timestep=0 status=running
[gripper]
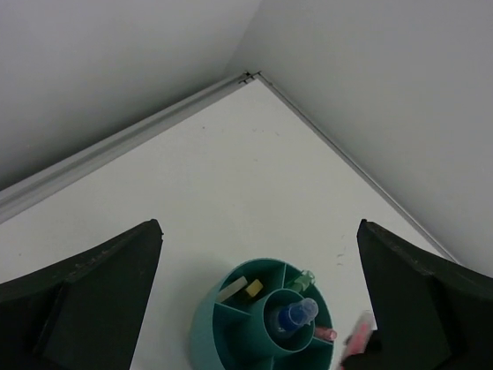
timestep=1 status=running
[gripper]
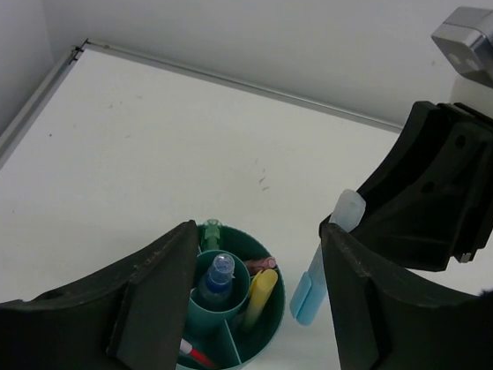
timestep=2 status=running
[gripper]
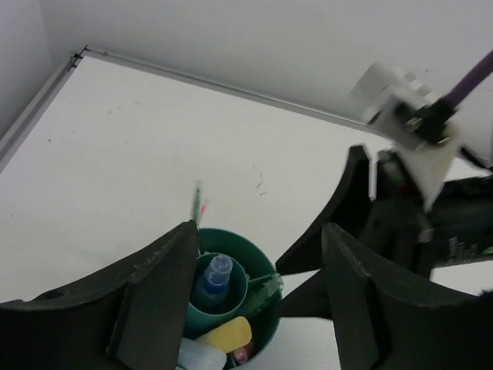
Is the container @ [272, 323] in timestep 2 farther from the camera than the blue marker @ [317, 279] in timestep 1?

Yes.

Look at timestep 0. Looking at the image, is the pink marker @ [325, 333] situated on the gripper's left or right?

Right.

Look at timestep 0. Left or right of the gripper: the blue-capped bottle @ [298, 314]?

Right.

